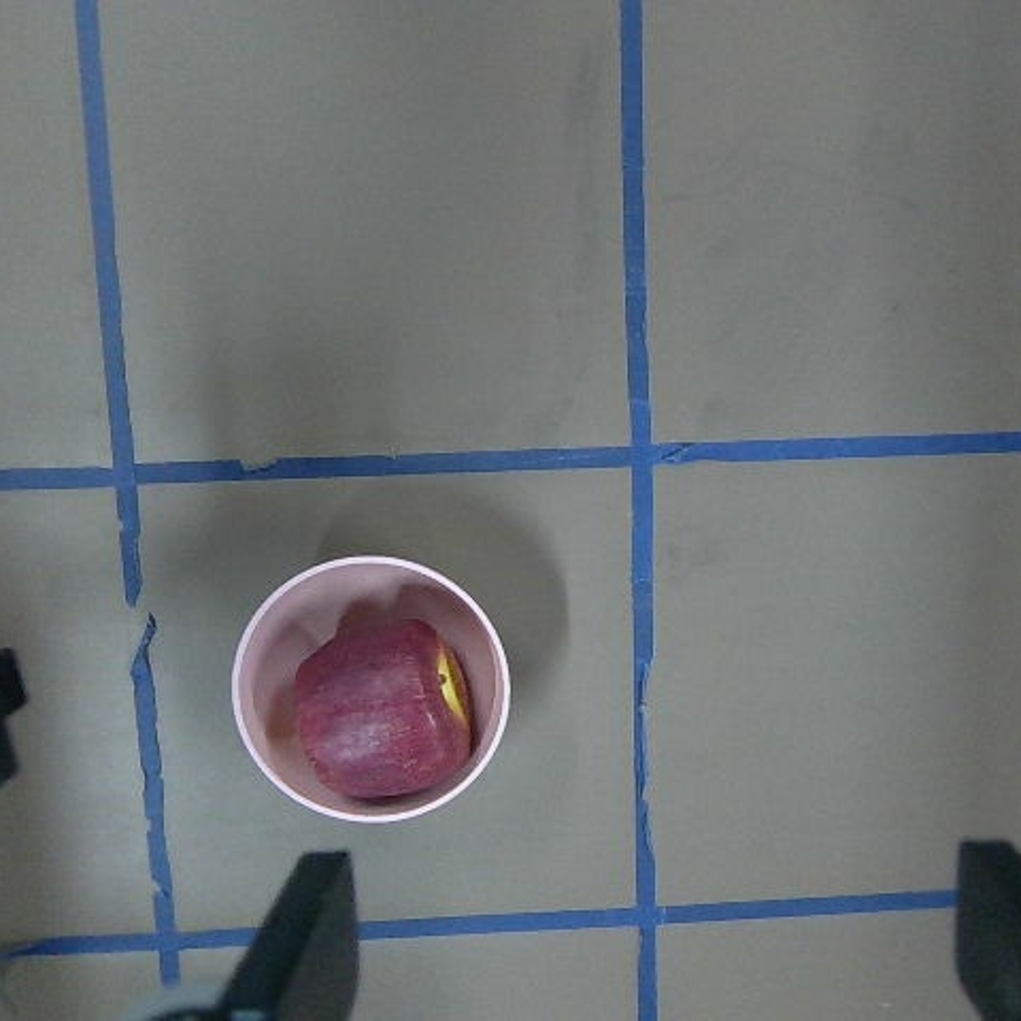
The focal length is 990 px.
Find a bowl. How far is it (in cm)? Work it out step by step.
Pixel: (356, 590)
Opposite edges: (232, 689), (509, 689)
Span in pixels = 509 - 232 = 277 px
Physical span ≈ 11.8 cm
Depth = focal length × physical span / span in pixels = 990 × 11.8 / 277 = 42.2 cm
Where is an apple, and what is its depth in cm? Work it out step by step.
Pixel: (381, 696)
Opposite edges: (296, 718), (469, 701)
Span in pixels = √((469 - 296)² + (718 - 701)²) = 174 px
Physical span ≈ 7.5 cm
Depth = focal length × physical span / span in pixels = 990 × 7.5 / 174 = 42.7 cm
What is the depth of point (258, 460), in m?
0.462
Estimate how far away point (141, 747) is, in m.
0.480
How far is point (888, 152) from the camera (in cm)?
45.4
